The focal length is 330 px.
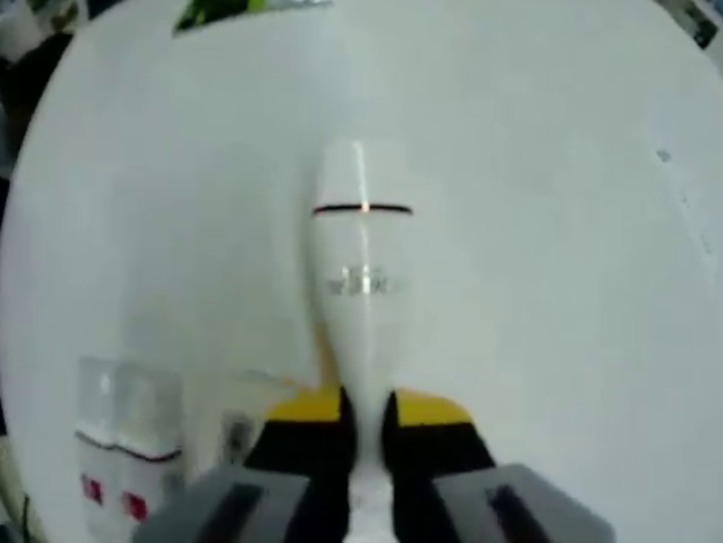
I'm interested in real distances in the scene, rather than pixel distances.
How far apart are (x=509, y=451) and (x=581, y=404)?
48 millimetres

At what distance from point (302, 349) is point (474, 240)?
102 mm

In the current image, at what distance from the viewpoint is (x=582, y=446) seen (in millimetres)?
132

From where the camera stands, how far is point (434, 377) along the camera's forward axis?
14.5cm

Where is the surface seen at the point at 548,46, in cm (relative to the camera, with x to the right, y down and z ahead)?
(17.0, -20.2, 20.9)

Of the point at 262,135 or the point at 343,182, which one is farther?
the point at 262,135

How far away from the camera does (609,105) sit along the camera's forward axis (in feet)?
0.629

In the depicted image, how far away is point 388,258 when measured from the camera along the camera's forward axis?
120 mm

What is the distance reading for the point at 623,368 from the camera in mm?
141

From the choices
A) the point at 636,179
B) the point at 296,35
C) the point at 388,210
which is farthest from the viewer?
the point at 296,35

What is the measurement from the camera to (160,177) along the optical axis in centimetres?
17.4

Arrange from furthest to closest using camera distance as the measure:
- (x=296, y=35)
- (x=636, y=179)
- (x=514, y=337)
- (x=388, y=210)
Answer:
(x=296, y=35)
(x=636, y=179)
(x=514, y=337)
(x=388, y=210)

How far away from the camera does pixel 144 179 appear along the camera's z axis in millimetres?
174

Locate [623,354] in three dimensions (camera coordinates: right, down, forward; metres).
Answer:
(0.153, 0.053, 0.144)

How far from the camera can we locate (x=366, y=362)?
0.355 feet

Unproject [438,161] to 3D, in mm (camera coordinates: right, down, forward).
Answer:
(44, -61, 174)

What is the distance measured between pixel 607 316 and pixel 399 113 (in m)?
0.176

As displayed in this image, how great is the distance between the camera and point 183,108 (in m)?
0.189

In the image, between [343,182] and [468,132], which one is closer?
[343,182]

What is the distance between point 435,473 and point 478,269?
0.112 m

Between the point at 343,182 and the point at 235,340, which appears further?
the point at 235,340

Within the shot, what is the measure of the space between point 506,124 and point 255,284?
0.588ft

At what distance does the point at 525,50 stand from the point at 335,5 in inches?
6.74
